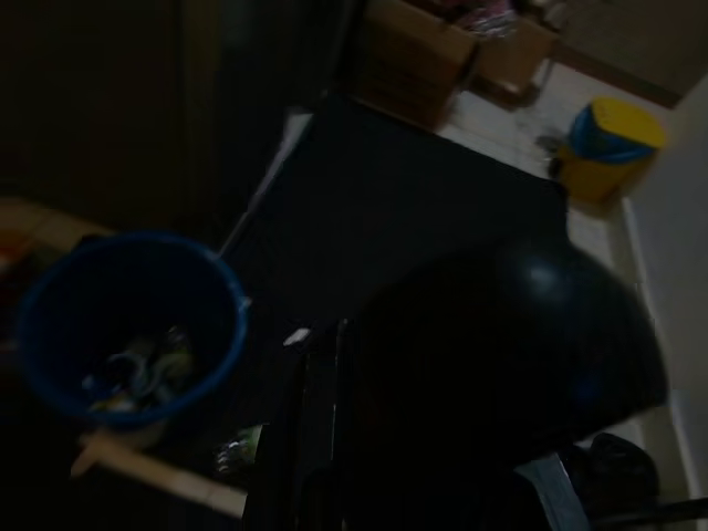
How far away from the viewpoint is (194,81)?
1.991ft

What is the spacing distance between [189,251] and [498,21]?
47.04 inches

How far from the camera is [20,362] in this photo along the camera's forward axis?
1.733 feet

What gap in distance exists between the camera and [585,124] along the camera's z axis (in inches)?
55.56

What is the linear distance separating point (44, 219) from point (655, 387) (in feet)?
3.624

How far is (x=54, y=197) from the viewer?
878 mm

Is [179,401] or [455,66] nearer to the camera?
[179,401]

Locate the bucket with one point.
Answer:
(122, 326)

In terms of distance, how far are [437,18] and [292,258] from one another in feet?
2.662

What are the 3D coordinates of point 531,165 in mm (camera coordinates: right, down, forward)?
(591, -345, 1563)

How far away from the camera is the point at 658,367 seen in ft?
0.356

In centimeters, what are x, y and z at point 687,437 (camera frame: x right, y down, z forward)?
(67.6, 35.5, 93.6)

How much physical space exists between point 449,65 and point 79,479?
1.310m

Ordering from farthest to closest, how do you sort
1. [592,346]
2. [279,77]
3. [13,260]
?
[279,77] > [13,260] > [592,346]

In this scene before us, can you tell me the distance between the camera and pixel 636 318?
10.5 cm

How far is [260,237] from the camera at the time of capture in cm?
104.9

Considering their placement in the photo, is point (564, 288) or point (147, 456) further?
point (147, 456)

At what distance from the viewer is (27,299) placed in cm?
56.4
